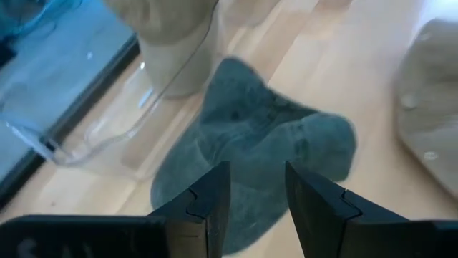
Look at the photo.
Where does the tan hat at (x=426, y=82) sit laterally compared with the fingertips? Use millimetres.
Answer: right by 210 mm
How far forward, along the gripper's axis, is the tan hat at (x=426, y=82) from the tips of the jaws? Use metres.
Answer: 0.17 m
